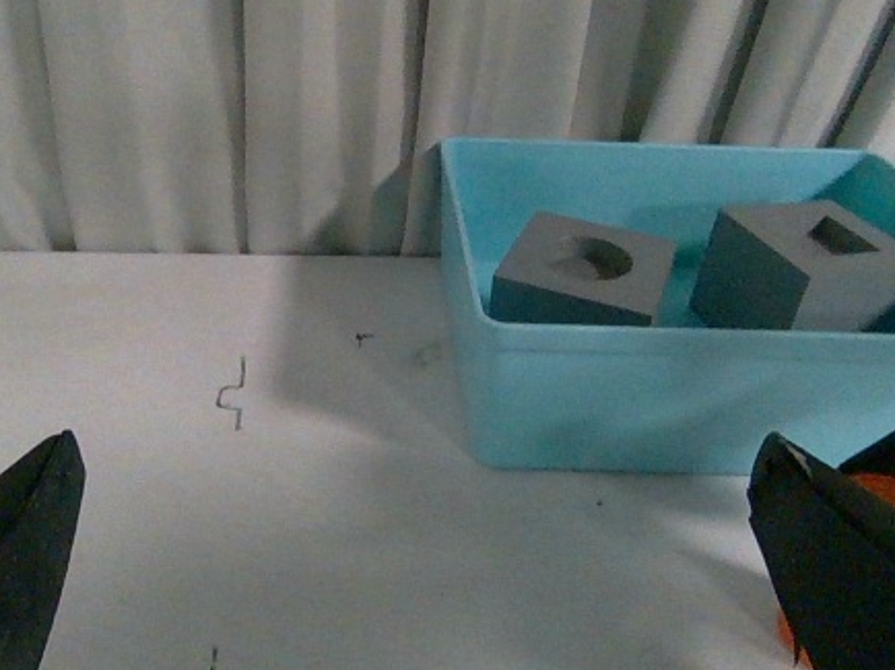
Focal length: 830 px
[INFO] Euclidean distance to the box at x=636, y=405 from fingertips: 36.5 cm
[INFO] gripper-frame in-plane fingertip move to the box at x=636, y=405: 15.4 cm right, 20.7 cm down
